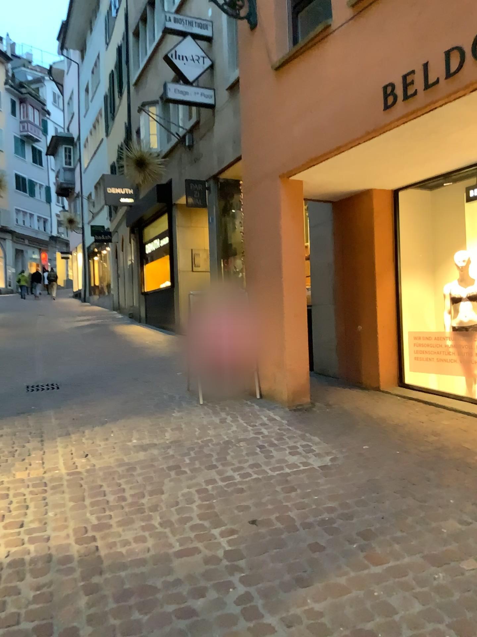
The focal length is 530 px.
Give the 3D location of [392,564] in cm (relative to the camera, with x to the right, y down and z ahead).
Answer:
(68, 111, 232)

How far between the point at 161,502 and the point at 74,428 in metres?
1.71

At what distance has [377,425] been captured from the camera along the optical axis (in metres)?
4.28

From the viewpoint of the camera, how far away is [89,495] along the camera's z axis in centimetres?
307

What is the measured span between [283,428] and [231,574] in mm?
2114

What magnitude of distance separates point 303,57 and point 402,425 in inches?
130

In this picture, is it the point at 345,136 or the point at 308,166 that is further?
the point at 308,166

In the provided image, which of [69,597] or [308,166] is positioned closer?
[69,597]

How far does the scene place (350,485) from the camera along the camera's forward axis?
3.15 metres

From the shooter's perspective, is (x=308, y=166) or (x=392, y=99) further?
(x=308, y=166)

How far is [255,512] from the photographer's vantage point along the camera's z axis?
2820 millimetres

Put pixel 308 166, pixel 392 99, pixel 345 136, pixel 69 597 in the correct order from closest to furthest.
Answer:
pixel 69 597 < pixel 392 99 < pixel 345 136 < pixel 308 166

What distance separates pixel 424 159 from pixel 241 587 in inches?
141

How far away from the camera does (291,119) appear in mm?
4875

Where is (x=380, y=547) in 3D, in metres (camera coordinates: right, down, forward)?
(0.67, 1.10, 2.47)

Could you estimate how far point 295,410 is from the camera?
15.9 ft

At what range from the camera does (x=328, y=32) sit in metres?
4.32

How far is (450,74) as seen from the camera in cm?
330

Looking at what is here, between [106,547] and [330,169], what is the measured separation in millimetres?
3537

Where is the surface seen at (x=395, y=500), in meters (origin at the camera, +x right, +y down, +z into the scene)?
(0.88, 1.05, 2.95)

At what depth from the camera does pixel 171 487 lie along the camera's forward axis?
124 inches

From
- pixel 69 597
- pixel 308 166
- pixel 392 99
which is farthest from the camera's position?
pixel 308 166

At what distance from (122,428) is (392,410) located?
236 cm
